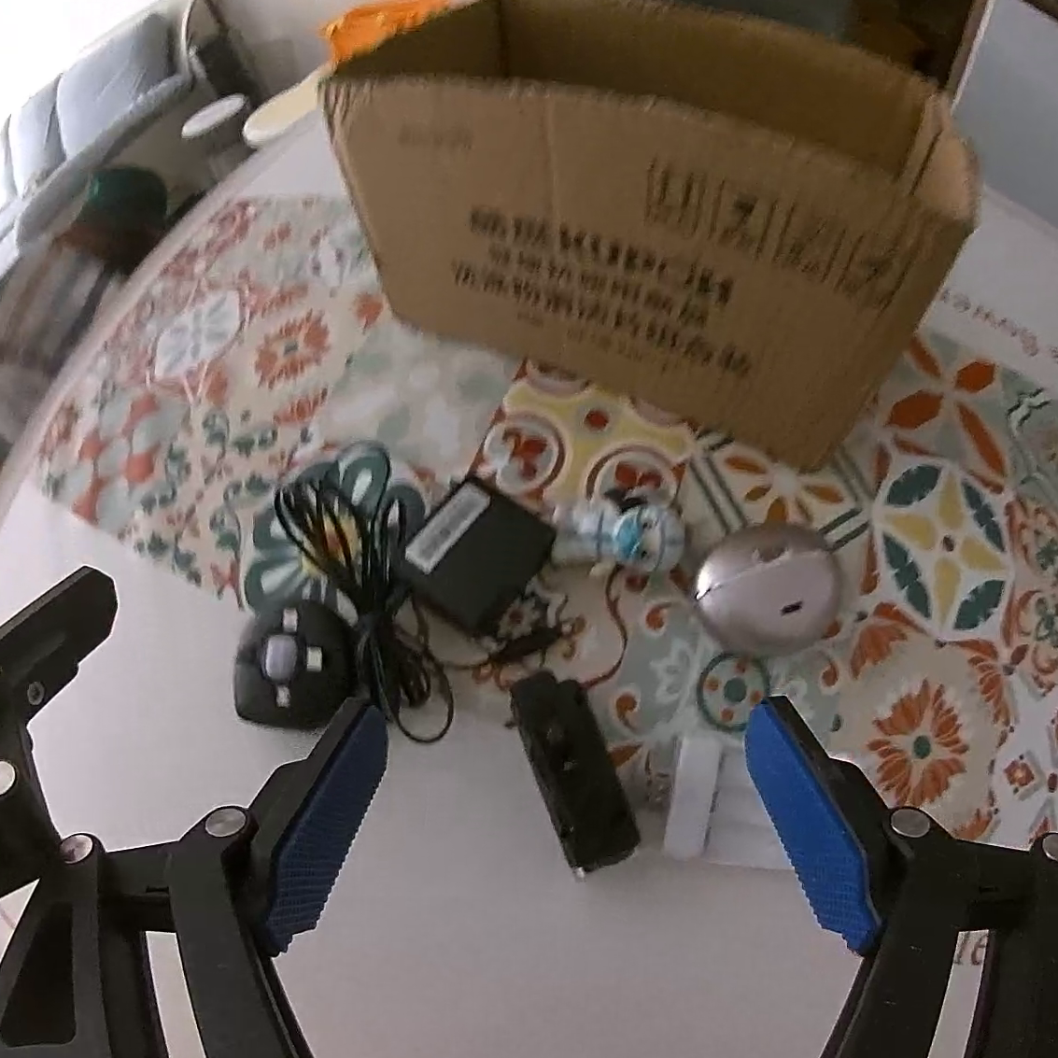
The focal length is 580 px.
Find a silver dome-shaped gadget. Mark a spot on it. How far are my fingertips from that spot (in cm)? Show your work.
Where the fingertips would meet: at (569, 713), depth ≈ 12.9 cm
Silver dome-shaped gadget: at (771, 589), depth ≈ 20.1 cm
Forward = object depth − fingertip depth = 20.1 − 12.9 = 7.2 cm
Right of the fingertips ≈ 7.4 cm
Down from the fingertips ≈ -2.4 cm
Total distance = √(forward² + right² + down²) = √(7.2² + 7.4² + (-2.4)²) = 10.6 cm
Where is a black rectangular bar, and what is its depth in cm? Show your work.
Pixel: (574, 782)
Edge pixels: (537, 783), (610, 754)
Apparent span = √((610 − 537)² + (783 − 754)²) = 79 px
Actual span ≈ 2.6 cm
Distance = focal length × actual span / apparent span = 580 × 2.6 / 79 = 19.1 cm
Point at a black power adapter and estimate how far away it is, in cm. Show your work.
Pixel: (478, 556)
Edge pixels: (434, 611), (516, 502)
Apparent span = √((516 − 434)² + (611 − 502)²) = 136 px
Actual span ≈ 5.2 cm
Distance = focal length × actual span / apparent span = 580 × 5.2 / 136 = 22.2 cm
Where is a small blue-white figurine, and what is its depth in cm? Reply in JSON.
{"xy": [621, 533], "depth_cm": 21.5}
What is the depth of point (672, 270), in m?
0.178
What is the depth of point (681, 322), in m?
0.199
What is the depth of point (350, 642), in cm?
20.9
